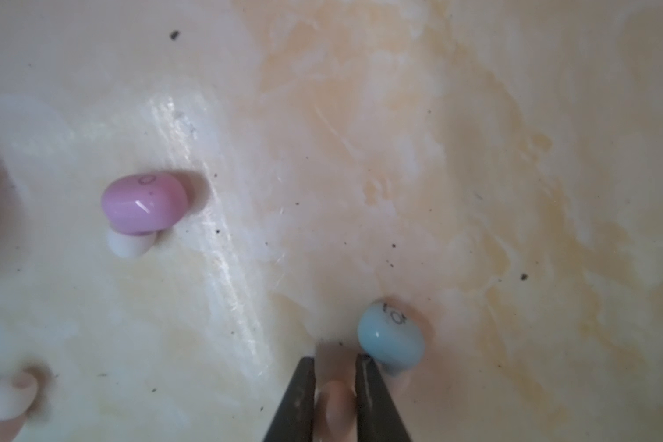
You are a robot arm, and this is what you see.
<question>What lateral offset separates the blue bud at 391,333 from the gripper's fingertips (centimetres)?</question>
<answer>right by 1.8</answer>
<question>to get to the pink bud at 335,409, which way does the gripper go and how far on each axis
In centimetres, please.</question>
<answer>right by 0.0, down by 0.4, back by 0.8</answer>
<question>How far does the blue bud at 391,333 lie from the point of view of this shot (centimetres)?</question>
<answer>9.0</answer>
